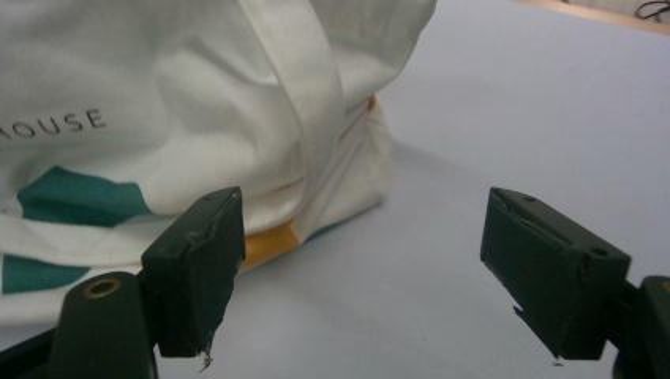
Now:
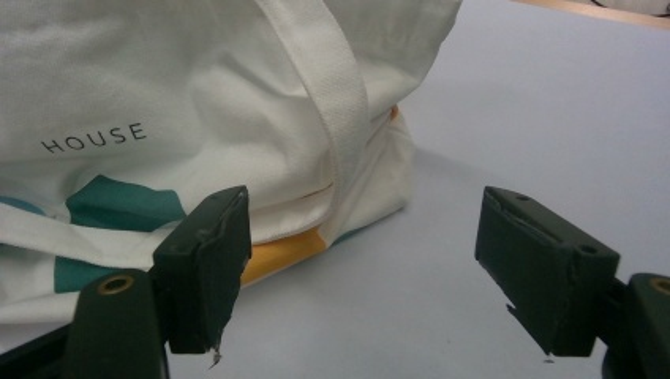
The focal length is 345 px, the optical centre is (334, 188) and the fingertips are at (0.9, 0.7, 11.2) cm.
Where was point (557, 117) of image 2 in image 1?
[539, 114]
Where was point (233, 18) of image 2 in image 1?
[202, 0]
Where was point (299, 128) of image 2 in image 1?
[270, 117]
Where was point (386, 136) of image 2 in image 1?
[363, 128]
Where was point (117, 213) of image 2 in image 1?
[75, 208]
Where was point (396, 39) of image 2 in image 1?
[373, 26]
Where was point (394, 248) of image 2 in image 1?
[371, 245]
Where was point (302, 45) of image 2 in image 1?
[273, 27]
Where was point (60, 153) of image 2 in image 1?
[7, 141]
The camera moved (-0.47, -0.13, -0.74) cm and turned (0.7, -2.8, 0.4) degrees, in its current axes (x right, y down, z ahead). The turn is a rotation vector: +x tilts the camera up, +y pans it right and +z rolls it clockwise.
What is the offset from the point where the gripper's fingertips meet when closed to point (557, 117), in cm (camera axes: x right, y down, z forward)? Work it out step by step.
In image 1: (539, 114)
Lens distortion: small
Without the rotation = (539, 114) rotated by (-0.7, 2.8, -0.4) degrees = (561, 115)
Shift in x = 561 - 557 = 4 px, too small to triangulate
Estimated depth ~ 25.2 cm
Right of the camera ~ 16.4 cm
Down from the camera ~ -5.3 cm
Offset = (right, down, depth) - fingertips = (16.4, -5.3, 25.2) - (0.9, 0.7, 11.2) = (15.5, -6.0, 14.0) cm
Would closing now pinch that exact spot? no
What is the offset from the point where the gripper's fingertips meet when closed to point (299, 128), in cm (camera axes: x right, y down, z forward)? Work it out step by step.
In image 1: (270, 117)
Lens distortion: small
Without the rotation = (270, 117) rotated by (-0.7, 2.8, -0.4) degrees = (287, 122)
Shift in x = 287 - 299 = -12 px
Pixels from centre = 287 - 334 = -47 px
Depth = (focal length * move right - pixels from centre * move ahead) / shift = (345 * (-0.47) - (-47) * (-0.74)) / (-12) = (-162.15 - 34.78) / (-12) = -196.93 / (-12) = 16.4 cm
Right of the camera = (x - centre x) * depth / focal length = (299 - 334) * 16.4 / 345 = -1.7 cm
Down from the camera = (y - centre y) * depth / focal length = (128 - 188) * 16.4 / 345 = -2.9 cm
Offset = (right, down, depth) - fingertips = (-1.7, -2.9, 16.4) - (0.9, 0.7, 11.2) = (-2.6, -3.6, 5.2) cm
Would closing now pinch that exact spot? no
